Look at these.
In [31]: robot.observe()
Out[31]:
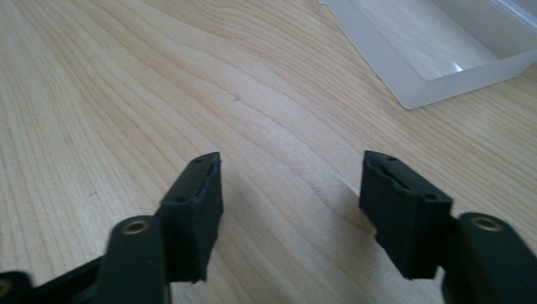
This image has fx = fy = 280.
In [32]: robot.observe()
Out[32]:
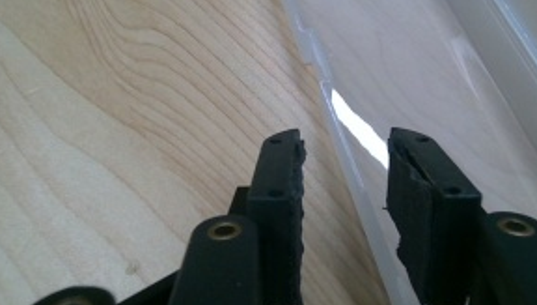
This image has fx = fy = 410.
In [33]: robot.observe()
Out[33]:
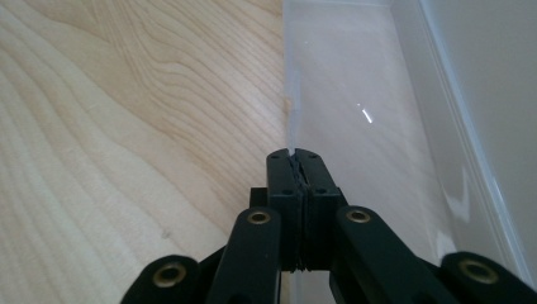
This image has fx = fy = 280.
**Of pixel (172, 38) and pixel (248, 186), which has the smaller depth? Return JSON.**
{"result": "pixel (248, 186)"}

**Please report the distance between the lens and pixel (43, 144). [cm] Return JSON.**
{"result_cm": 13.4}

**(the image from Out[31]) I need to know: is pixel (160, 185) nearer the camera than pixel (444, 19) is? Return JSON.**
{"result": true}

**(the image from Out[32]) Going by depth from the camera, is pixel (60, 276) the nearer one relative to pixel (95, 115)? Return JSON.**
{"result": true}

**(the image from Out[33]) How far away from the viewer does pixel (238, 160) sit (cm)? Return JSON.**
{"result_cm": 12.9}

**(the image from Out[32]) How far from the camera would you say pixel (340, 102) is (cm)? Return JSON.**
{"result_cm": 15.0}

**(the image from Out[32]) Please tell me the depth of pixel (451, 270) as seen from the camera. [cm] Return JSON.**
{"result_cm": 7.4}

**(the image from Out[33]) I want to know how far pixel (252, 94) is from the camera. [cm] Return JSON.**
{"result_cm": 14.5}

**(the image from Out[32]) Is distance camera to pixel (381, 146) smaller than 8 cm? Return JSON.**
{"result": false}

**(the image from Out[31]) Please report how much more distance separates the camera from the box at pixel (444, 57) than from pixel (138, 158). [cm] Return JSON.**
{"result_cm": 3.1}

